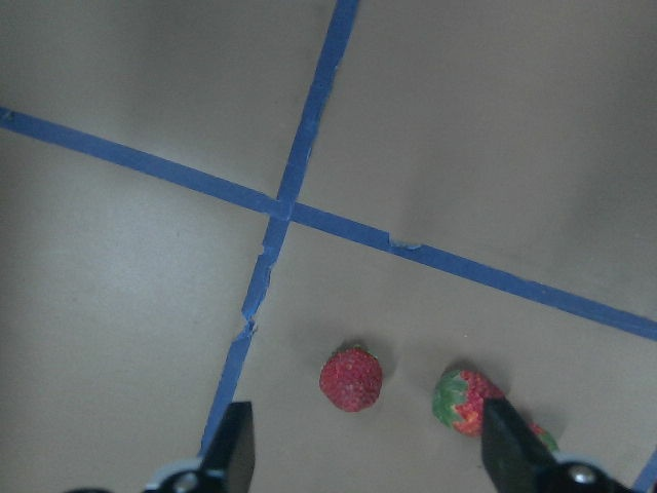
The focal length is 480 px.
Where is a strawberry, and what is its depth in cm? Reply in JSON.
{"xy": [352, 375], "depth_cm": 23.0}
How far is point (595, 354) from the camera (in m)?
0.248
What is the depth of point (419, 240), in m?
0.234
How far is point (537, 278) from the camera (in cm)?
23.8
